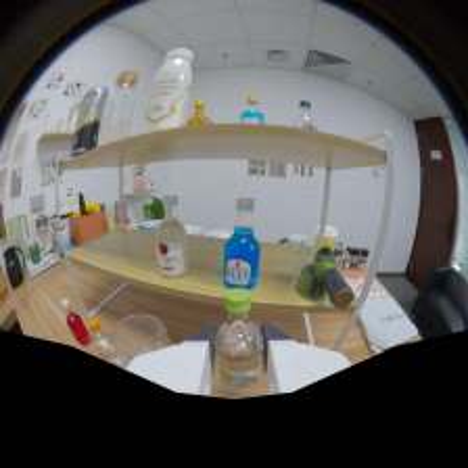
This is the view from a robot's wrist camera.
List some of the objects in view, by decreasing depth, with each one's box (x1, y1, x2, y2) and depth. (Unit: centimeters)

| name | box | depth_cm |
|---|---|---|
| clear glass bottle | [359, 249, 370, 270] | 56.1 |
| wooden two-tier shelf | [63, 123, 393, 311] | 26.7 |
| small yellow bottle | [186, 100, 213, 125] | 25.7 |
| clear glass bottle | [240, 96, 263, 125] | 23.2 |
| clear glass bottle | [295, 100, 318, 132] | 22.0 |
| clear glass bottle | [157, 196, 188, 278] | 20.0 |
| small blue bottle | [224, 198, 261, 290] | 18.3 |
| clear glass bottle | [88, 320, 123, 366] | 17.4 |
| clear glass bowl | [113, 315, 171, 368] | 16.8 |
| glass jar with cork lid | [100, 71, 140, 144] | 16.4 |

